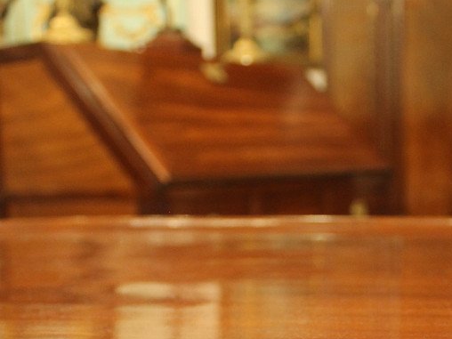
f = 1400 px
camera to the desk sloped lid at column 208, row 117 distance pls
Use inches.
126.0 in
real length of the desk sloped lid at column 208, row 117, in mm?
781 mm
